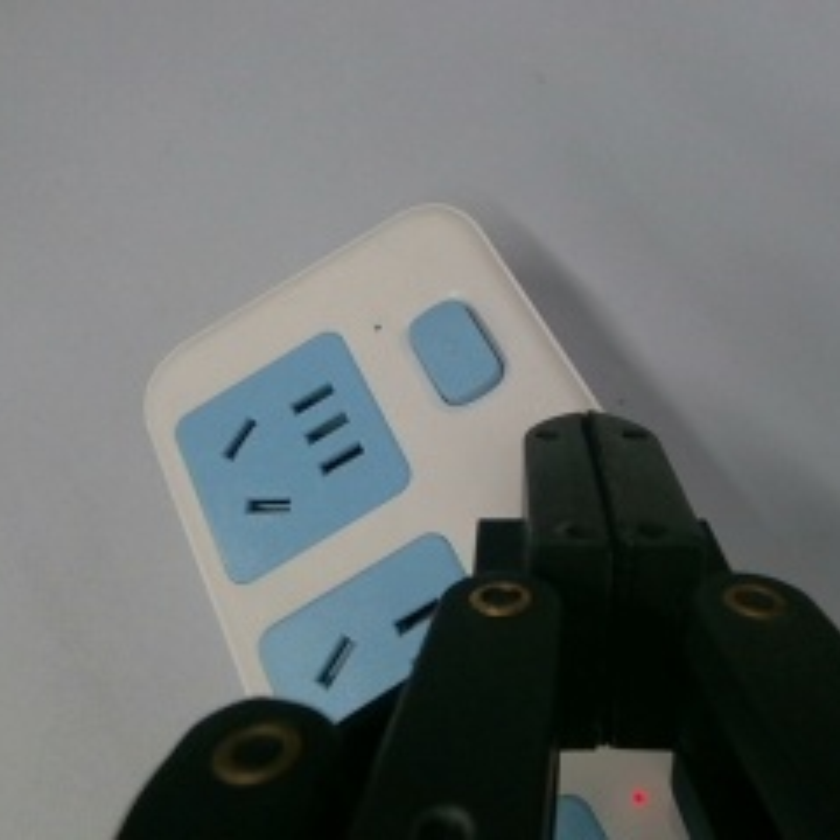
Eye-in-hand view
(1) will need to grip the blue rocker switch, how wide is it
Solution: 12 mm or so.
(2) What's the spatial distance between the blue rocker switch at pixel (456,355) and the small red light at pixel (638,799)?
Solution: About 72 mm, straight-line.
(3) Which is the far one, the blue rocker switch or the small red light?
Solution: I think the blue rocker switch.
